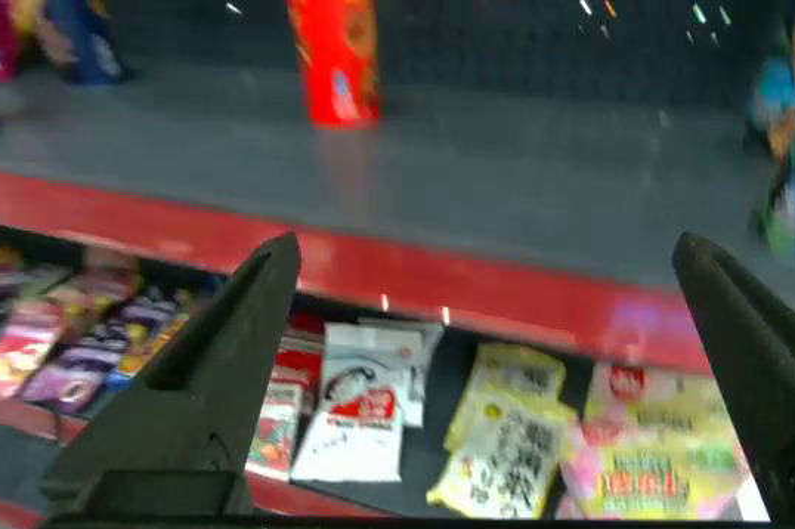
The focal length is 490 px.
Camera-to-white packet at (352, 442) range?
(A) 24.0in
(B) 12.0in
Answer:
(A)
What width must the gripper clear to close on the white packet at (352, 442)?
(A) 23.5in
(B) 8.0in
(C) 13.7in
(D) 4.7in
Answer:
(D)
